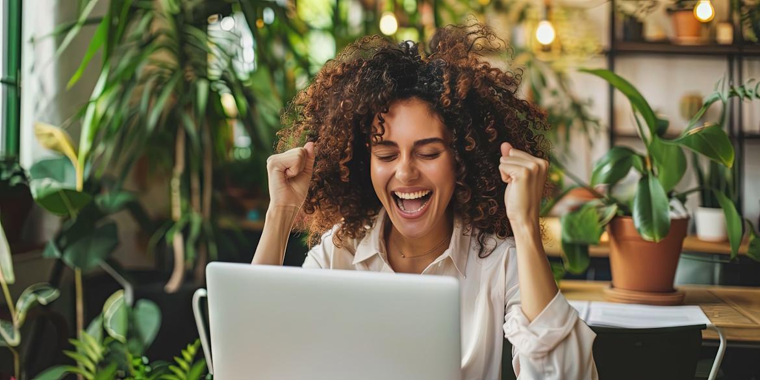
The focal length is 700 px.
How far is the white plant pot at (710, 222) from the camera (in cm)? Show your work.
Endpoints: (710, 207), (710, 242)
True size ≈ 16.0 cm
Apparent size = 242 - 207 = 35 px
Distance from the camera = focal length * true size / apparent size = 700 * 16.0 / 35 = 320.0 cm
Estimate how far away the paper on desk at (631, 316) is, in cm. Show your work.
Endpoints: (578, 313), (709, 319)
True size ≈ 33.9 cm
Apparent size = sqrt((709 - 578)^2 + (319 - 313)^2) = 131 px
Distance from the camera = focal length * true size / apparent size = 700 * 33.9 / 131 = 181.1 cm
